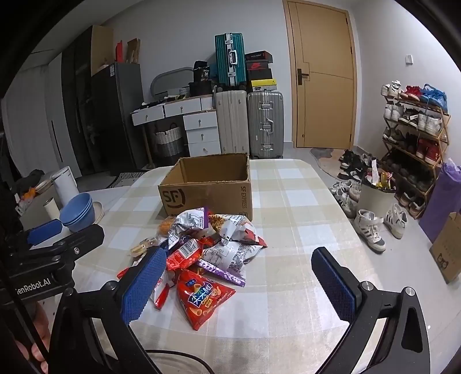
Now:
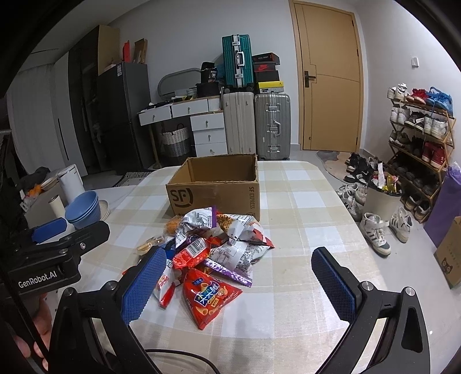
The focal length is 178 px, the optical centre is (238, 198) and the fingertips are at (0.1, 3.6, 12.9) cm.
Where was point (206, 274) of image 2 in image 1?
[199, 274]
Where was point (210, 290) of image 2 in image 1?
[203, 291]
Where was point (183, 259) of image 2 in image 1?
[176, 260]
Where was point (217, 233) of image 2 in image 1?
[210, 233]
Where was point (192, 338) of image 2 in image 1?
[188, 339]
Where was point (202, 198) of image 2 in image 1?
[194, 198]
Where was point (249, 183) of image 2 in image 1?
[241, 182]
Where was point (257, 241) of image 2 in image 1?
[250, 241]
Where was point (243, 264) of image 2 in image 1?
[235, 264]
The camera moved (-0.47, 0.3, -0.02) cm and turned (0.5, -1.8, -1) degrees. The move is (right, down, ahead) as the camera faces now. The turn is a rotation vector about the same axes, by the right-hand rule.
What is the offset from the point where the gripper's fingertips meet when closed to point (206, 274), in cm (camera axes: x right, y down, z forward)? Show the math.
Same point in image 1: (199, 274)
Lens distortion: small
Corrected for the turn = (199, 274) rotated by (-0.5, 1.8, 1) degrees = (203, 275)
Shift in x = 203 - 206 = -3 px, too small to triangulate
Depth by eye: about 26.4 cm
Right of the camera: about -5.1 cm
Down from the camera: about 12.1 cm
Offset = (right, down, depth) - fingertips = (-5.1, 12.1, 26.4) - (0.1, 3.6, 12.9) = (-5.2, 8.5, 13.5) cm
If I closed now, would that point be between the fingertips? no
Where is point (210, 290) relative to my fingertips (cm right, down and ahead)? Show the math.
Same point in image 1: (203, 291)
Lens distortion: too large to triangulate
Depth by eye: about 22.3 cm
Right of the camera: about -3.9 cm
Down from the camera: about 12.8 cm
Offset = (right, down, depth) - fingertips = (-3.9, 12.8, 22.3) - (0.1, 3.6, 12.9) = (-4.0, 9.2, 9.4) cm
If I closed now, would that point be between the fingertips? no
